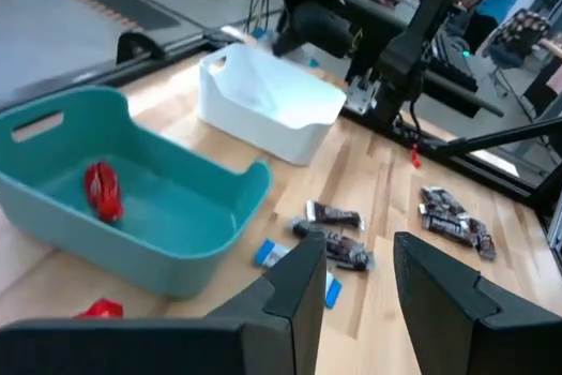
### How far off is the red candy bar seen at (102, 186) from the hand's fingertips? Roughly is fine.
307 mm

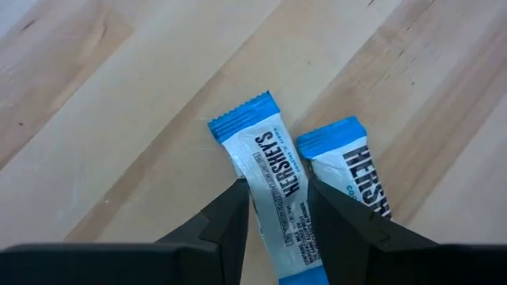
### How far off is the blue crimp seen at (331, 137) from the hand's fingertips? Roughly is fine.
36 mm

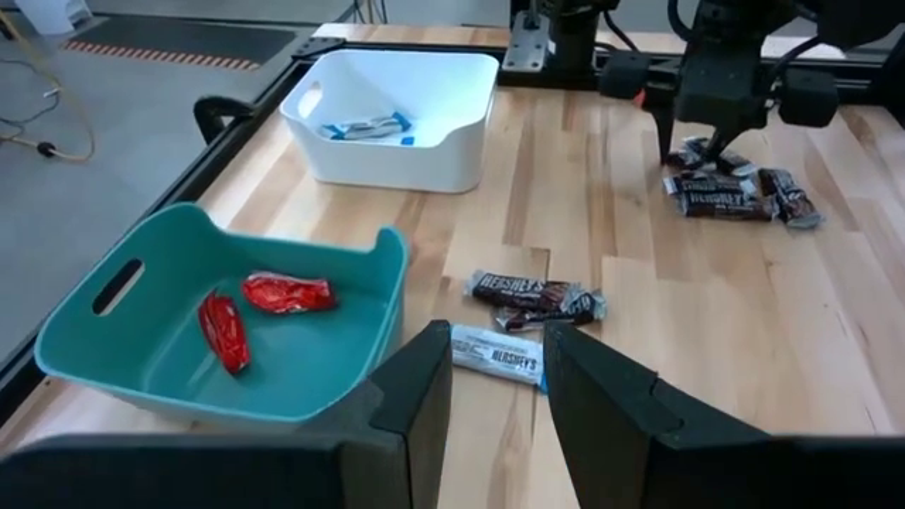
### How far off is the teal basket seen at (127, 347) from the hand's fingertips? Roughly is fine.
322 mm

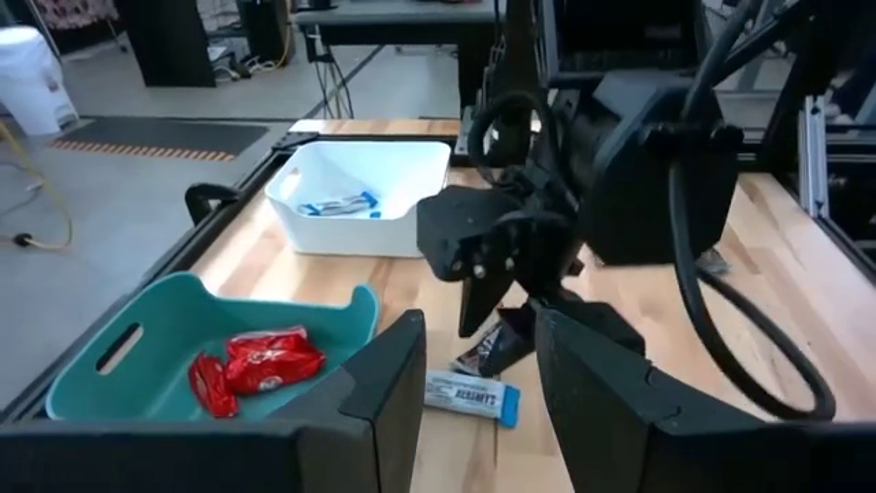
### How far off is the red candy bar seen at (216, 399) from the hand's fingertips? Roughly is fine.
313 mm

